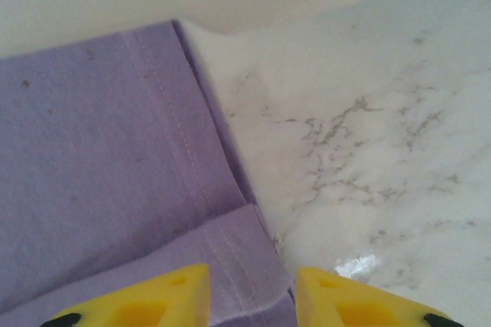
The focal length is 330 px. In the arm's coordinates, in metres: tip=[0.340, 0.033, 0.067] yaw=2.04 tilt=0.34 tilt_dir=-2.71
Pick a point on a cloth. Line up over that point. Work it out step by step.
Cloth: at (114, 191)
Spot straight below the gripper: (252, 228)
Offset right in the picture: about -0.062 m
Offset up in the picture: about 0.016 m
Picture right, in the arm's axes = (cos(yaw), sin(yaw)) = (cos(2.04), sin(2.04)) = (-0.452, 0.892)
Picture up, in the arm's axes = (-sin(yaw), cos(yaw)) = (-0.892, -0.452)
Move = offset right * picture right + offset up * picture up = -0.062 * (-0.452, 0.892) + 0.016 * (-0.892, -0.452) = (0.014, -0.063) m
Goal = tip + move = (0.340, 0.033) + (0.014, -0.063) = (0.354, -0.030) m
Distance to move = sqrt(0.014^2 + (-0.063)^2) = 0.065 m
Lined up before the move (within 0.02 m)? 0.065 >= 0.02, so no
